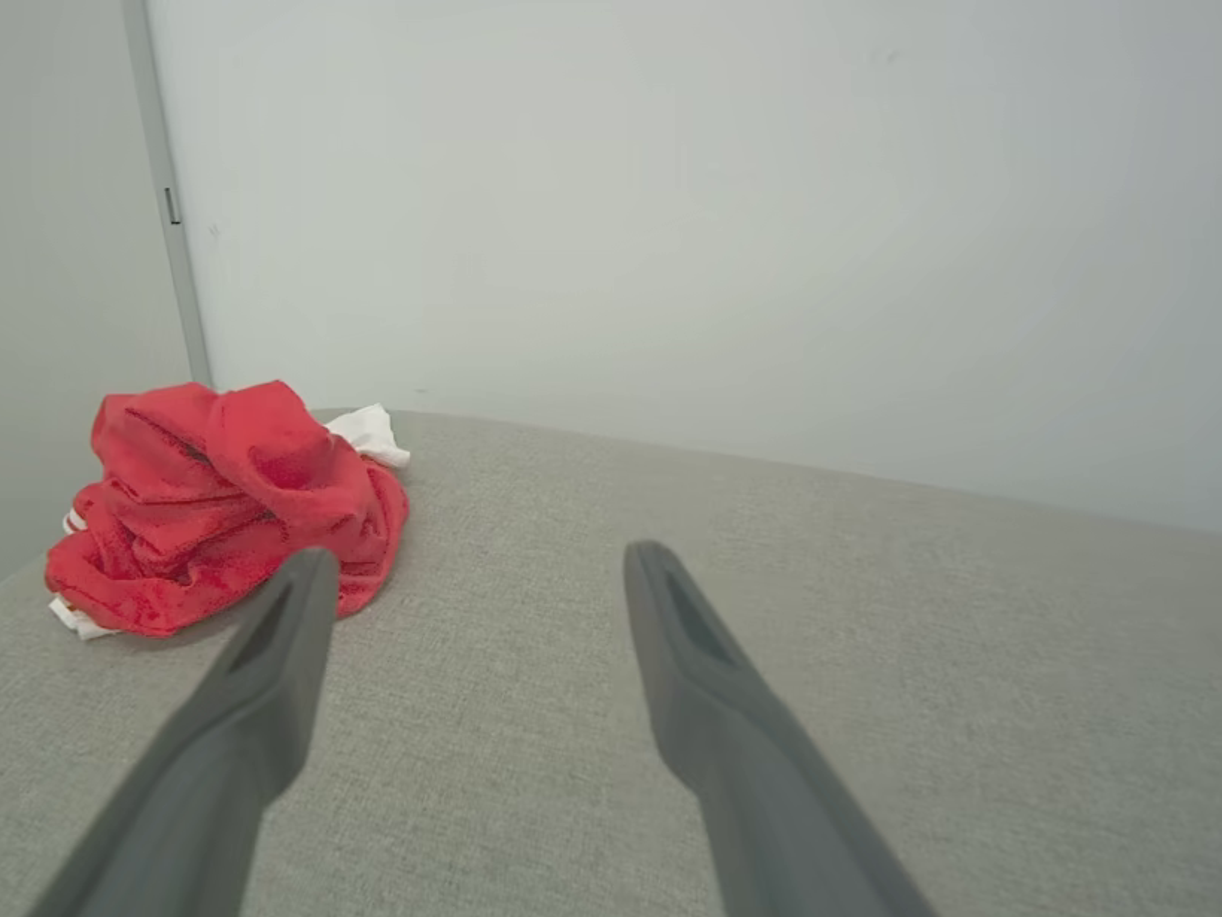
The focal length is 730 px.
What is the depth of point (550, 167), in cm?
64.7
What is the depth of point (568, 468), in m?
0.462
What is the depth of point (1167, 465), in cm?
59.2
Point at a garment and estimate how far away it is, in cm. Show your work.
Position in the image: (221, 509)
Edge pixels: (222, 393), (230, 607)
Apparent size = sqrt((230 - 222)**2 + (607 - 393)**2) = 214 px
Physical size ~ 9.1 cm
Depth = focal length * physical size / apparent size = 730 * 9.1 / 214 = 31.0 cm
